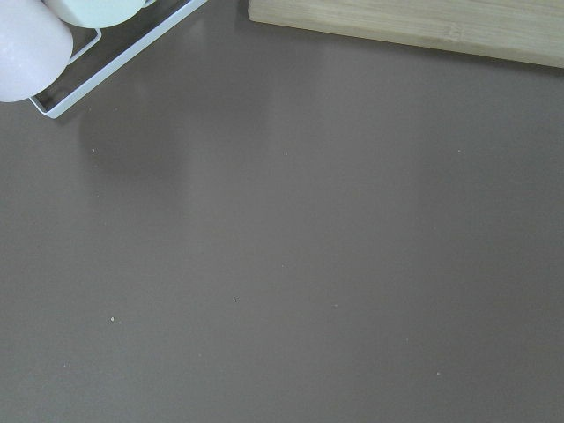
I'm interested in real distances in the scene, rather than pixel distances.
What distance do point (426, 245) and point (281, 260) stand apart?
13.3 cm

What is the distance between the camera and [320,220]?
0.37 meters

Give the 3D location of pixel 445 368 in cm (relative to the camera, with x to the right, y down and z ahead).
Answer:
(14.7, 14.0, 36.9)

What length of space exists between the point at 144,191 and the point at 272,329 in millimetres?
169

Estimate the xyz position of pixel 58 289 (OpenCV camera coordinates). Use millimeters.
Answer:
(-199, 67, 365)

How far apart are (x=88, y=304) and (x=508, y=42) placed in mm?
444

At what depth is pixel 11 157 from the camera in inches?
14.54

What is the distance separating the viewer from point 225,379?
0.36 metres

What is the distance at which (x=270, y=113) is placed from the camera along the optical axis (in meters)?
0.38

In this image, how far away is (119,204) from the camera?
36.9cm

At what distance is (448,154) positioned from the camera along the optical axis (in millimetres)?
378

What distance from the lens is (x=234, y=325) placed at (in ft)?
1.20

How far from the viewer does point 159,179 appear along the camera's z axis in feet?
1.22

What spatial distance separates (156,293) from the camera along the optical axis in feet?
1.20

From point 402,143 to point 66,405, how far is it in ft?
1.25

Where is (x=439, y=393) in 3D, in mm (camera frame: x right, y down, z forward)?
(141, 161, 368)

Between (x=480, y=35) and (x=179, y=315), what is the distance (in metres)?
0.37

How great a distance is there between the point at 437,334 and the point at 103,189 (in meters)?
0.33
